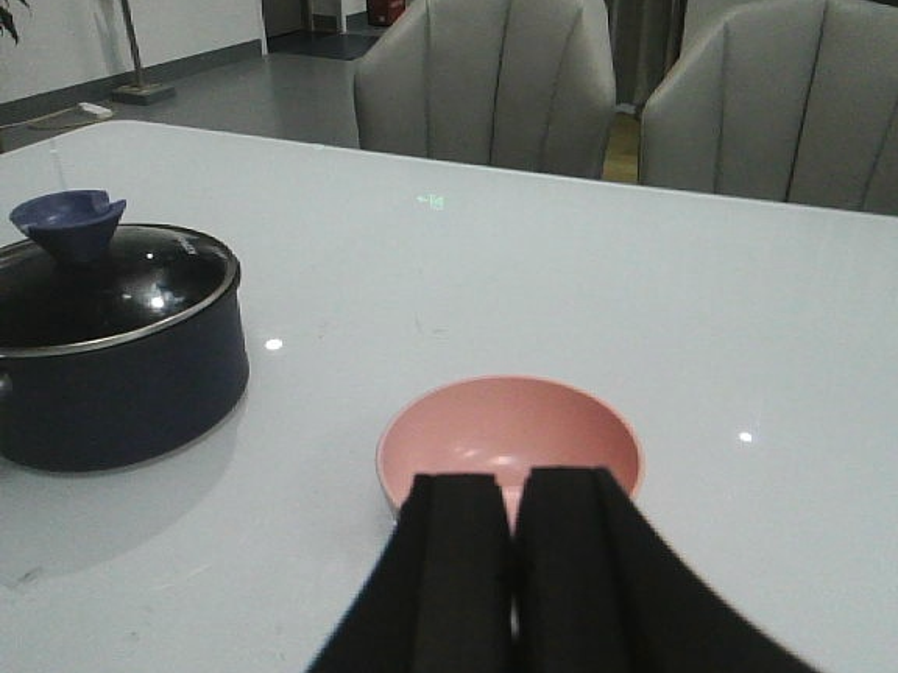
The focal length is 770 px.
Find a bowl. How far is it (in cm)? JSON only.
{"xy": [507, 438], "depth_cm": 44.2}
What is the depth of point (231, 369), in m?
0.489
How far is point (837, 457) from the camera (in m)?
0.478
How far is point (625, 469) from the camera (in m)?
0.397
